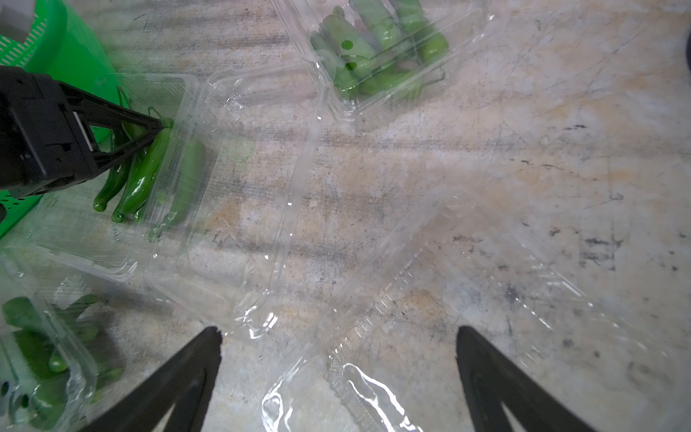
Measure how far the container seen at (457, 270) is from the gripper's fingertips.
0.128 m.
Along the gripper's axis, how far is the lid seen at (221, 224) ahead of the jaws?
0.145 m.
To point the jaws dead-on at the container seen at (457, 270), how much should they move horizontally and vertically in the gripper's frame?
Right 0.090 m / down 0.035 m.
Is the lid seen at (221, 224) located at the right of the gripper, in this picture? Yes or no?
No.
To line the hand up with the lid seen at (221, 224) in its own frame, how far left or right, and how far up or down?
Left 0.117 m / down 0.034 m.
